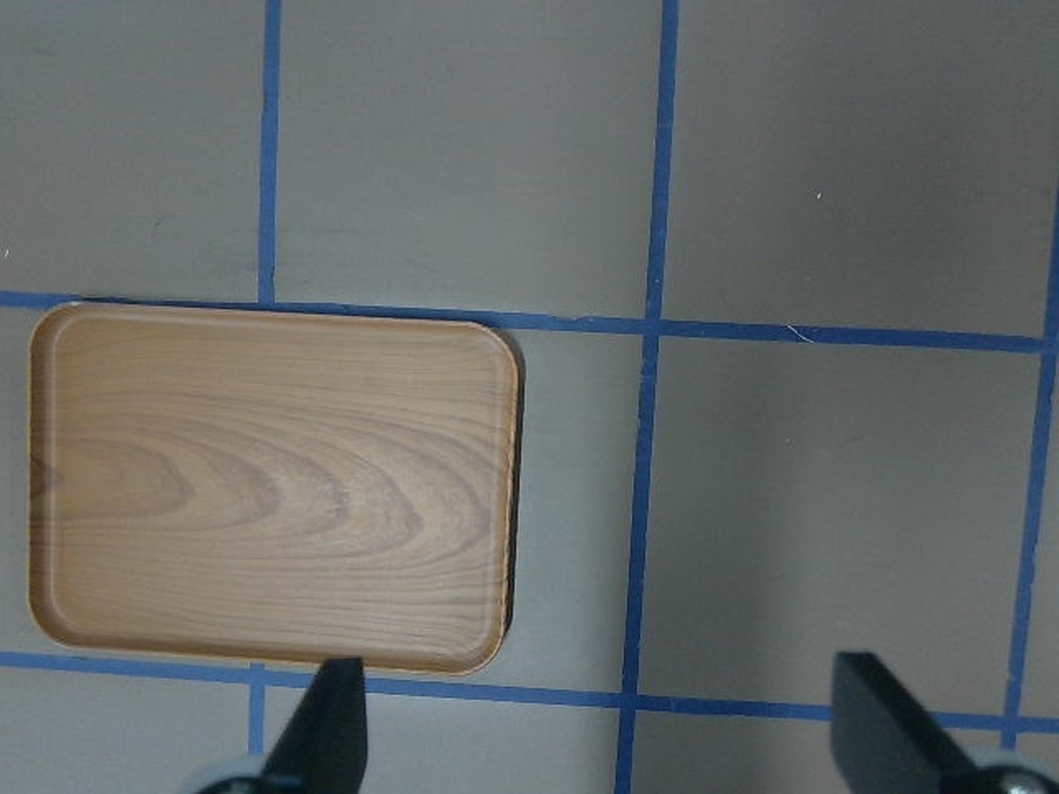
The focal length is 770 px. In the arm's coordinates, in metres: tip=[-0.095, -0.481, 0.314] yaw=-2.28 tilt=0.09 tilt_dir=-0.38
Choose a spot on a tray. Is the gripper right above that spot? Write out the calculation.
Tray: pixel (262, 483)
Going straight down, the gripper lands at: (574, 476)
Error right in the image ~ -0.201 m
Error up in the image ~ 0.000 m
Image right, in the arm's axes = (cos(yaw), sin(yaw)) = (cos(-2.28), sin(-2.28)) = (-0.651, -0.759)
Image up, in the arm's axes = (-sin(yaw), cos(yaw)) = (0.759, -0.651)
Move = error right * image right + error up * image up = -0.201 * (-0.651, -0.759) + 0.000 * (0.759, -0.651) = (0.131, 0.153) m
Goal = tip + move = (-0.095, -0.481) + (0.131, 0.153) = (0.036, -0.328) m
Distance to move = sqrt(0.131**2 + 0.153**2) = 0.201 m
Lined up (within 0.02 m)? 0.201 >= 0.02, so no
